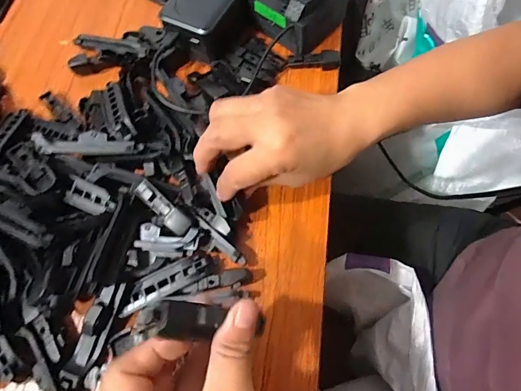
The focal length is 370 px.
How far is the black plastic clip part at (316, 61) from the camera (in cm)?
36.5
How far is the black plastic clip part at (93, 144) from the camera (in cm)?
28.3
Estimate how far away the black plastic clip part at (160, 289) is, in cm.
26.4
